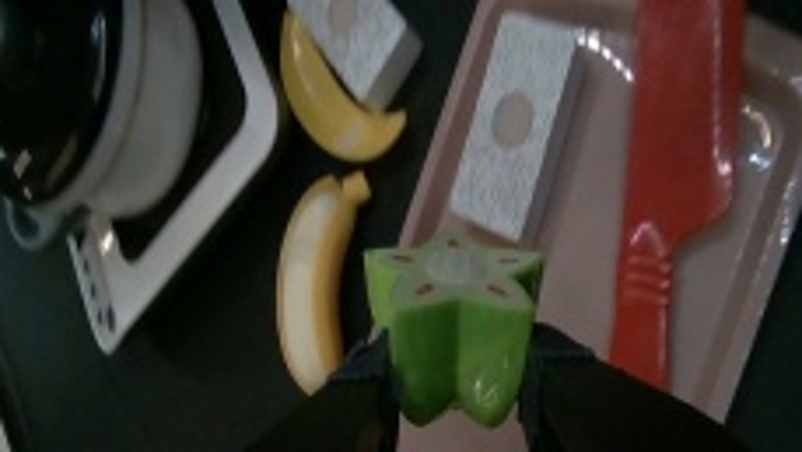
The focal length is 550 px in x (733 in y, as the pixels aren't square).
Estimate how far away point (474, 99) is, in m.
0.264
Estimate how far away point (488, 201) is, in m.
0.242
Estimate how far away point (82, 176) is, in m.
0.266
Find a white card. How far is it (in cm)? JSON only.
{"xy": [516, 124], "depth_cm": 23.8}
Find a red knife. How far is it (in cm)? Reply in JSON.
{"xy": [684, 82], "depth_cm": 21.7}
